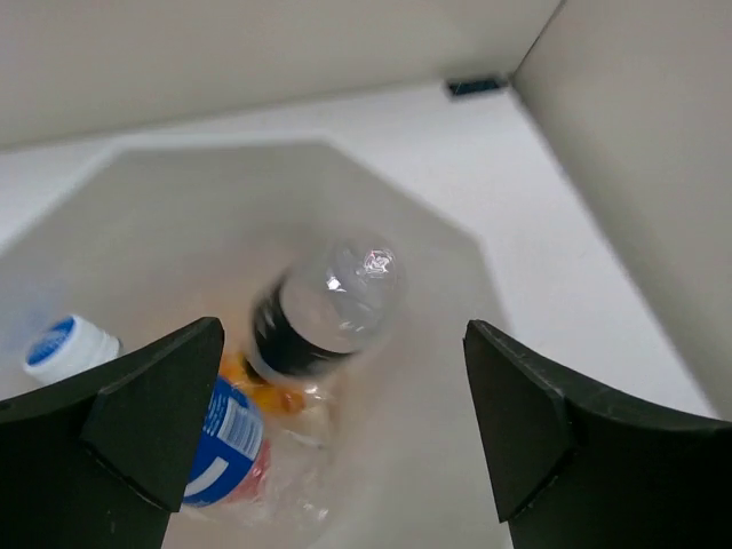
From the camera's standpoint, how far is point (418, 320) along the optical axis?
1.617 ft

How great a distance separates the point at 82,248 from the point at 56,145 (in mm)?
120

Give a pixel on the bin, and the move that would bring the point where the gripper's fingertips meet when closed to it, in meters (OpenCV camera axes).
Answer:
[435,263], offset (0.096, -0.035, 0.375)

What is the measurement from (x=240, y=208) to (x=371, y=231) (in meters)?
0.147

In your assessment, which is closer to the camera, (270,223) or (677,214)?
(270,223)

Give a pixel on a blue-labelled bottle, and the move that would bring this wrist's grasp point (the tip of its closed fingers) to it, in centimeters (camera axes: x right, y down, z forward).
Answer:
(223,440), offset (-5.7, 5.9, 5.9)

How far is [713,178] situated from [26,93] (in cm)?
69.1

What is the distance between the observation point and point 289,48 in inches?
18.88

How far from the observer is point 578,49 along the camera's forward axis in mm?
573

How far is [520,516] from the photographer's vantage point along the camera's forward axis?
9.8 centimetres

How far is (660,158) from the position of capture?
1.698 ft

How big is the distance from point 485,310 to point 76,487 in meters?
0.488

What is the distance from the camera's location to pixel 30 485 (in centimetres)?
6.4

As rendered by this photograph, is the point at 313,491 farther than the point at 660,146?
No

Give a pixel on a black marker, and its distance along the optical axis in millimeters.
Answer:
[475, 85], 651 millimeters

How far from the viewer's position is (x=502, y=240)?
56.4cm

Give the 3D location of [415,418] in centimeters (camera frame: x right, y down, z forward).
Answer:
(5.9, 14.1, 45.4)

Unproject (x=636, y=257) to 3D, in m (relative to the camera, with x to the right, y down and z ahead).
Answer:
(0.367, -0.028, 0.585)

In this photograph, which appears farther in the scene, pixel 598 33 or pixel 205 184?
pixel 598 33

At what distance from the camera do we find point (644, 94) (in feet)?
1.684

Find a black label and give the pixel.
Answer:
(288, 340)
